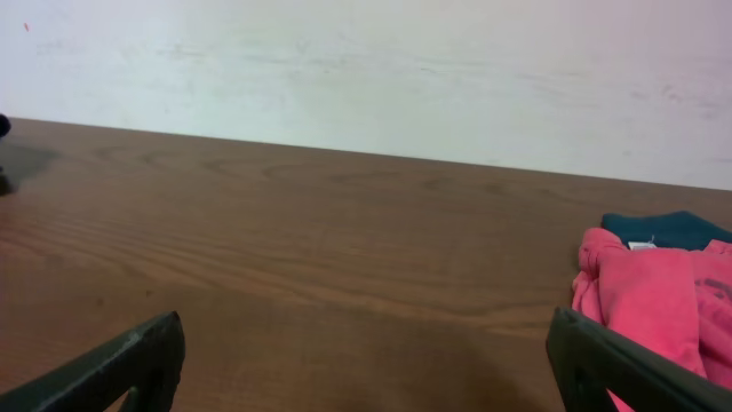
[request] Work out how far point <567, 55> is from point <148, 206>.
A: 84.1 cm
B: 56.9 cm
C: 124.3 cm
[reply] B
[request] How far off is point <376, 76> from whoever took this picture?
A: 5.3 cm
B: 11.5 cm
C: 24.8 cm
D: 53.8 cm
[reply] D
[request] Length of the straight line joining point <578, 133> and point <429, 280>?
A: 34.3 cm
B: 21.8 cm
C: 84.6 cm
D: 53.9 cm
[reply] A
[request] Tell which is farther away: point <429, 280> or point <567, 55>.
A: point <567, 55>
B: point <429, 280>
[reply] A
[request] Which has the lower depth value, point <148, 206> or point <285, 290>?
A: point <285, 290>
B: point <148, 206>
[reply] A
